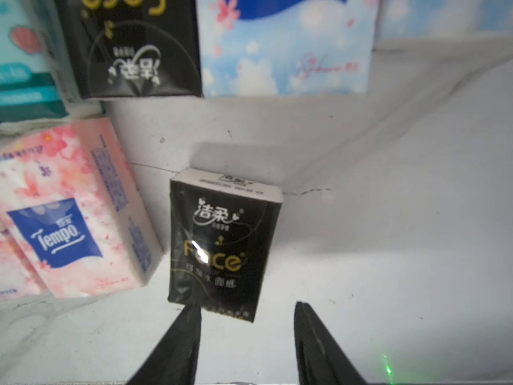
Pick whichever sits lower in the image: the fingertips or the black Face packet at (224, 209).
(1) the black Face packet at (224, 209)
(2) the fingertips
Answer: 2
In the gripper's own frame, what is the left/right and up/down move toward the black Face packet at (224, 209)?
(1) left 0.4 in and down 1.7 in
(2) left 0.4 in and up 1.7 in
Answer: 2
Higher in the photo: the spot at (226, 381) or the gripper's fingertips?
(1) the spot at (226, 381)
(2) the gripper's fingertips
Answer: 2
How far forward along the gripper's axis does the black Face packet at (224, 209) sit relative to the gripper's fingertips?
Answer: 0.5 in
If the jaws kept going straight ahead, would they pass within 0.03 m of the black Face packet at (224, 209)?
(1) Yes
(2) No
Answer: 2
